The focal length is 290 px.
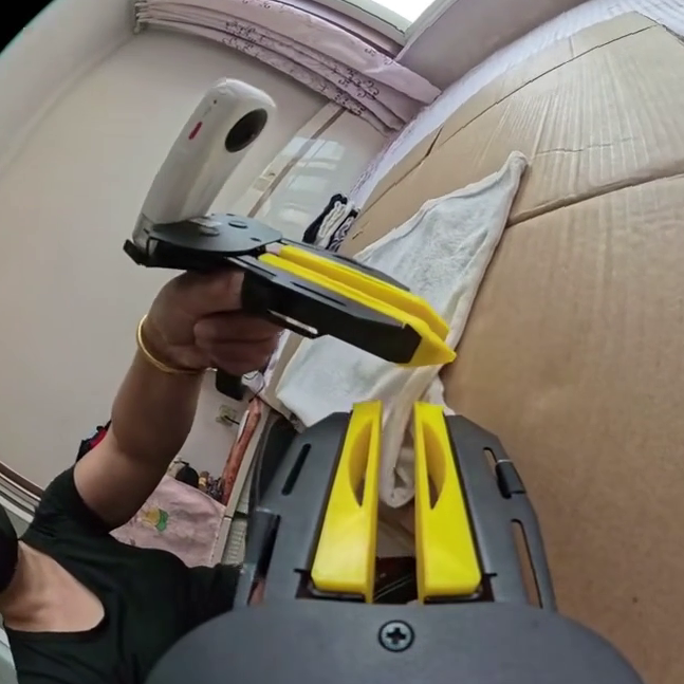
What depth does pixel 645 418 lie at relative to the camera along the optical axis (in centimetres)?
19.8

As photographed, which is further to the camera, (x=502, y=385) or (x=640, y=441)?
(x=502, y=385)

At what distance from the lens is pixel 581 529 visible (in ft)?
0.66

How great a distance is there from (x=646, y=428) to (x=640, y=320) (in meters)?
0.14

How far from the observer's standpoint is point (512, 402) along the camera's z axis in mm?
391

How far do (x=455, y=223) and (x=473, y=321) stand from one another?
0.40 metres

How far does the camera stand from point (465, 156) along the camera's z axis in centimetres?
118.1

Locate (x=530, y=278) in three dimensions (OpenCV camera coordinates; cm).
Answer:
(33.8, -13.5, 47.2)

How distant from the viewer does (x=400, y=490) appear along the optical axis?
1.625 ft

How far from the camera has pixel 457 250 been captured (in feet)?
2.37

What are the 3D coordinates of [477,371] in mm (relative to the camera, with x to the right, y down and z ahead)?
(246, 47, 495)

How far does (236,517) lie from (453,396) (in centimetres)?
381.5

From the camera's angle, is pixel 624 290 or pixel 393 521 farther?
pixel 393 521

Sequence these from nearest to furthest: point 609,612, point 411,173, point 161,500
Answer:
1. point 609,612
2. point 411,173
3. point 161,500

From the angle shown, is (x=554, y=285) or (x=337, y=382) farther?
(x=337, y=382)

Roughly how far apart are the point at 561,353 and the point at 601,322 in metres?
0.07

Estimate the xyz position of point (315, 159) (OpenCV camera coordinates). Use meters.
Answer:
(-0.606, -3.484, 5.192)

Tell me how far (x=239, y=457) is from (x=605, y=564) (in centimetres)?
415.8

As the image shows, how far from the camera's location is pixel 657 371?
0.671 feet

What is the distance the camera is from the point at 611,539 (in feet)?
0.54

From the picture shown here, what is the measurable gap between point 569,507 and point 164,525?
467.5 cm

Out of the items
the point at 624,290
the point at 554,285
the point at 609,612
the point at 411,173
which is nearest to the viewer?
the point at 609,612

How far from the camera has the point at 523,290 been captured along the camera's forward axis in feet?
1.56
